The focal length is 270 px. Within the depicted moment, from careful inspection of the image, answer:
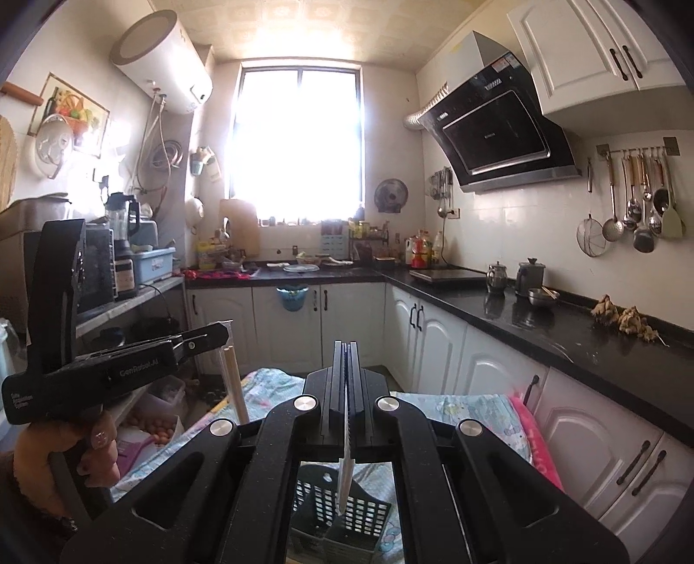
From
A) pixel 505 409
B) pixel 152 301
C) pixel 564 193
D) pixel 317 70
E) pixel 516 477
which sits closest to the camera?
pixel 516 477

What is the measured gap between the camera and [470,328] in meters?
0.850

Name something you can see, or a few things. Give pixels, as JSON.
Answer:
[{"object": "knife", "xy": [345, 486]}, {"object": "black basket", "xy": [344, 520]}]

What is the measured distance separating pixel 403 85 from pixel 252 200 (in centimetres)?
179.1

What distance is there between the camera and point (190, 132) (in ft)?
4.722

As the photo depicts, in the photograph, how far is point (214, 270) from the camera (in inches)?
65.72

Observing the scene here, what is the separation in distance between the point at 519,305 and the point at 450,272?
0.572m

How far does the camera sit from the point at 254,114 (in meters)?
1.875

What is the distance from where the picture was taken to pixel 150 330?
122.2cm

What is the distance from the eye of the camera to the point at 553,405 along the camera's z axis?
0.463 m

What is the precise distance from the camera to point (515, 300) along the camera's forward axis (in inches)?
37.09

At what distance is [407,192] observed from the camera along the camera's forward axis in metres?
2.122

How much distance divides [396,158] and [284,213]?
1.059 metres

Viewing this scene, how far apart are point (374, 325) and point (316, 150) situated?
148.8cm

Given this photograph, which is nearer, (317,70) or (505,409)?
(505,409)

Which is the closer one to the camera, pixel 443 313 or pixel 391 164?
pixel 443 313

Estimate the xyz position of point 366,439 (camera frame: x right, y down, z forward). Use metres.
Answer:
(0.006, 0.044, 0.067)

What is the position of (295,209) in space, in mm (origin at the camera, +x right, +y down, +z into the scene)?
(-393, -607, 2052)
